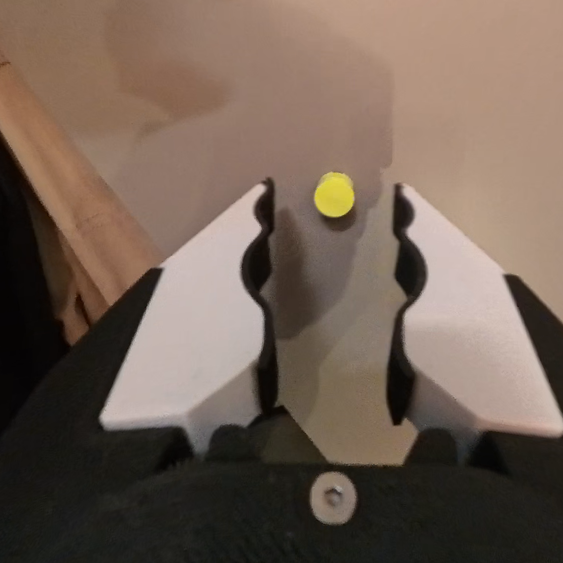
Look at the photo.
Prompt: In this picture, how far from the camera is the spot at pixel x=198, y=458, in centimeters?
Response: Roughly 7.4 centimeters.

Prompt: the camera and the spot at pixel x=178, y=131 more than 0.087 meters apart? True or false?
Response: True.

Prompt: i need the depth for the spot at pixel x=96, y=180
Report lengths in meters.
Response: Roughly 0.194 meters.

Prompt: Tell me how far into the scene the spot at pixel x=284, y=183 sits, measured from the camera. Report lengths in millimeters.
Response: Roughly 169 millimeters.

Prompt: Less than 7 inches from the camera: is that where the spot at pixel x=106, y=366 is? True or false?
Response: True.

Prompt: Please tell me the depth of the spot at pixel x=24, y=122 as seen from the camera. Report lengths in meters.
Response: Roughly 0.195 meters.

